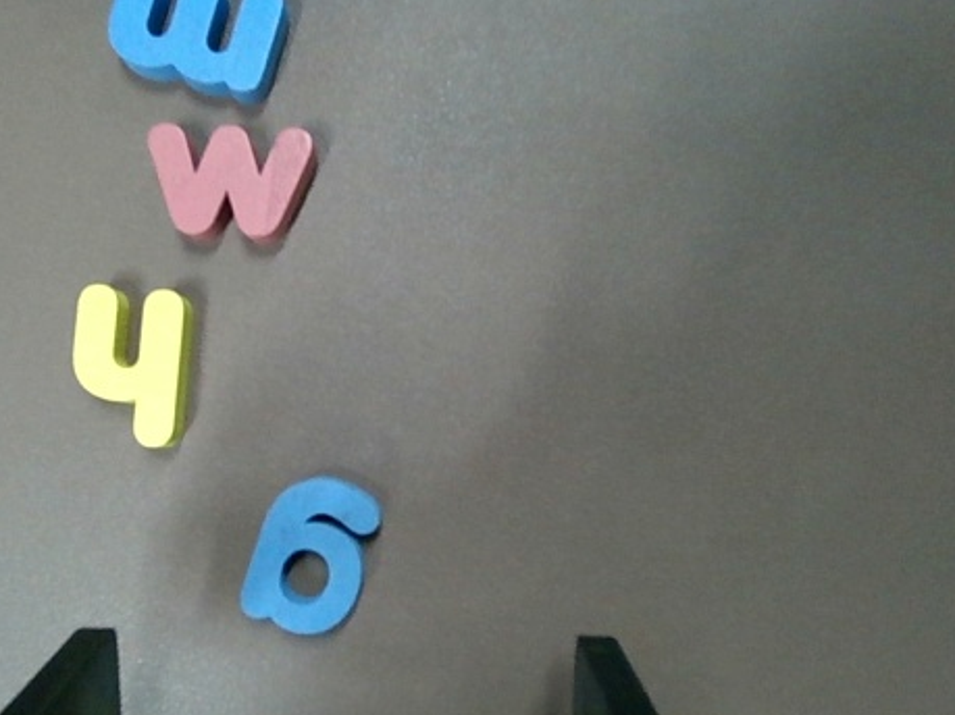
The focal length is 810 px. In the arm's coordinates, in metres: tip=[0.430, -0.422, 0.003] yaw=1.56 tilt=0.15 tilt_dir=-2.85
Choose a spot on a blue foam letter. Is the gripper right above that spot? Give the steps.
Blue foam letter: pixel (323, 514)
Spot straight below the gripper: (352, 661)
Gap right in the picture ≈ -0.005 m
Gap up in the picture ≈ 0.032 m
Picture right, in the arm's axes = (cos(yaw), sin(yaw)) = (cos(1.56), sin(1.56)) = (0.011, 1.000)
Picture up, in the arm's axes = (-sin(yaw), cos(yaw)) = (-1.000, 0.011)
Move = gap right × picture right + gap up × picture up = -0.005 × (0.011, 1.000) + 0.032 × (-1.000, 0.011) = (-0.032, -0.005) m
New position = tip + move = (0.430, -0.422) + (-0.032, -0.005) = (0.398, -0.427) m
Distance to move = √((-0.032)² + (-0.005)²) = 0.032 m
Lined up (within 0.02 m)? 0.032 ≥ 0.02, so no
